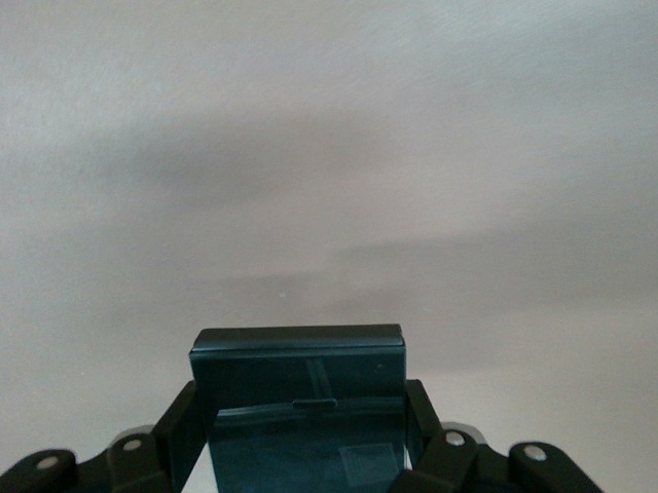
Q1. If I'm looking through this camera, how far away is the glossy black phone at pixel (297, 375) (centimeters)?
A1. Around 13.0 centimeters

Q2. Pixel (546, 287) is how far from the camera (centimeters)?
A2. Around 21.9 centimeters

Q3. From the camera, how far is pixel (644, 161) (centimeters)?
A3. Around 19.2 centimeters

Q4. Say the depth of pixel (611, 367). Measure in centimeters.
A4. Around 23.8 centimeters

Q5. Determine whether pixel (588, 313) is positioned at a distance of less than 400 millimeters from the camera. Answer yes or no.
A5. Yes

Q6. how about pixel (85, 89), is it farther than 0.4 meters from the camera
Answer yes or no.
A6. No

